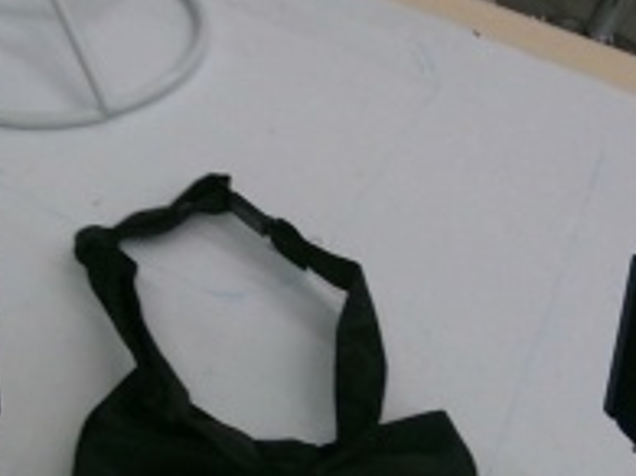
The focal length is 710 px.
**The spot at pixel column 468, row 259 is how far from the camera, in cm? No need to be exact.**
25 cm

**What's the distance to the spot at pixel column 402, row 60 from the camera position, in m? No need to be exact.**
0.33 m

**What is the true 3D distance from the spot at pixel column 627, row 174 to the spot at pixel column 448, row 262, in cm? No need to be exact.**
10 cm

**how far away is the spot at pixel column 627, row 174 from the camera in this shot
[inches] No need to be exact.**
12 in

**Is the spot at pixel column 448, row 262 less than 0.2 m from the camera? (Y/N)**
N

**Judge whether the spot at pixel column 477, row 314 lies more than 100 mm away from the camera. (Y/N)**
Y

